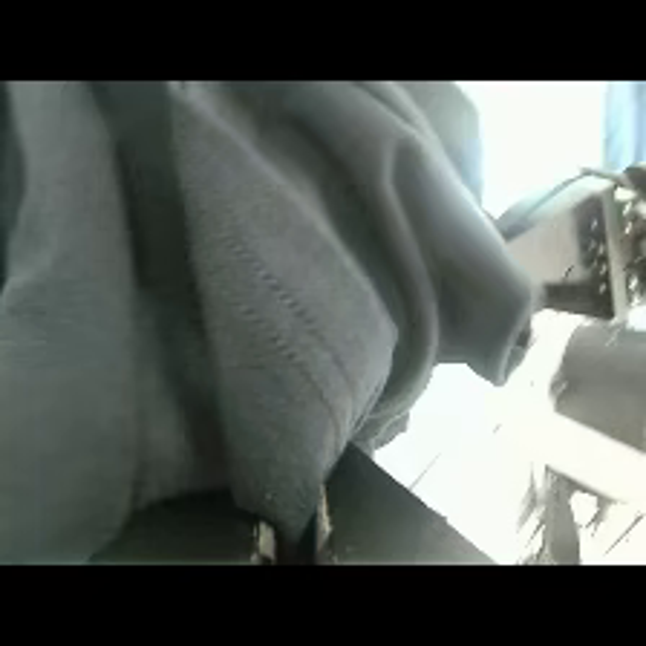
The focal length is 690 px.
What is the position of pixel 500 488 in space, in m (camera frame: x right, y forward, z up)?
(0.144, 0.500, -0.112)

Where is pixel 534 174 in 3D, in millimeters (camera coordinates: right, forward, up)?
(162, 481, 111)

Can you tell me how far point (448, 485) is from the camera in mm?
445

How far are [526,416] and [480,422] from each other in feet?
0.21

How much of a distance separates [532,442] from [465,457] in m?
0.07

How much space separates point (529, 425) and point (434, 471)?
118mm

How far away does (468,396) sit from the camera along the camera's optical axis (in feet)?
1.48

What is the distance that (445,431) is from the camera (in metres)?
0.43

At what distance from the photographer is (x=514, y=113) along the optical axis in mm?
447

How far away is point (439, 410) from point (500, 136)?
0.18m

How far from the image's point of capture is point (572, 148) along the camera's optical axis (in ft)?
1.74

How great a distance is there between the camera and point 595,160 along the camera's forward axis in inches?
22.44

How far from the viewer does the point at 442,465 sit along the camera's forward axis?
0.43m

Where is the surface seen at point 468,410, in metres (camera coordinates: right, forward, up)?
(0.109, 0.452, -0.050)

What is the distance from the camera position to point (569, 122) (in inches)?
20.38

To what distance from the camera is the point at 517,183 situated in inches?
18.18
